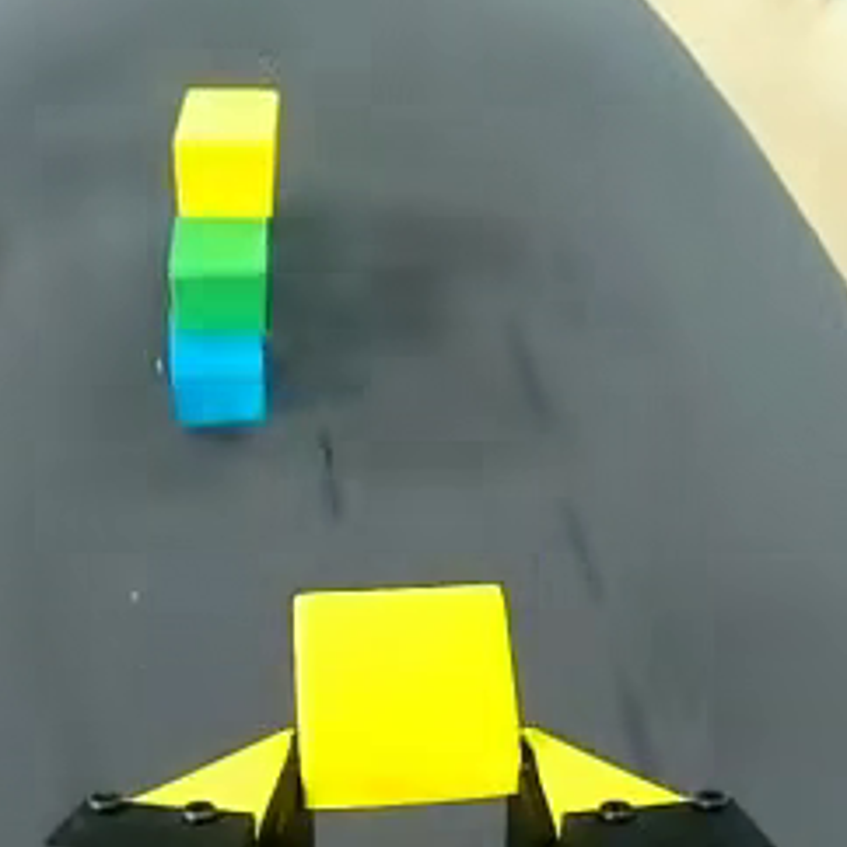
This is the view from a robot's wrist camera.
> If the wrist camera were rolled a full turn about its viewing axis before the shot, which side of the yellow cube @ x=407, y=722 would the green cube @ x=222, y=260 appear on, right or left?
Left.
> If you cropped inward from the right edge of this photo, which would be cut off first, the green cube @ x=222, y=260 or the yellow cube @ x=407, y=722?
The yellow cube.
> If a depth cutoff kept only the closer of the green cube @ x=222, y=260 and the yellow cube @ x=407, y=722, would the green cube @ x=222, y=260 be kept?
No.
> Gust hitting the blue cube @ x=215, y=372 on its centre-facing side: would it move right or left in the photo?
Left.
